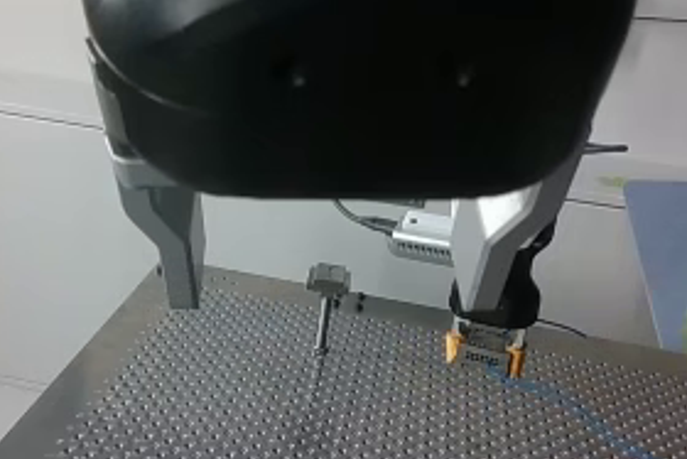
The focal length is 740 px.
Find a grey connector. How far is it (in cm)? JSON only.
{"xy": [420, 239], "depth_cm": 55.7}
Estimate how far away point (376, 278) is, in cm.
149.9
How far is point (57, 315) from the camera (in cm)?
170.7
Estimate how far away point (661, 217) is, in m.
1.246
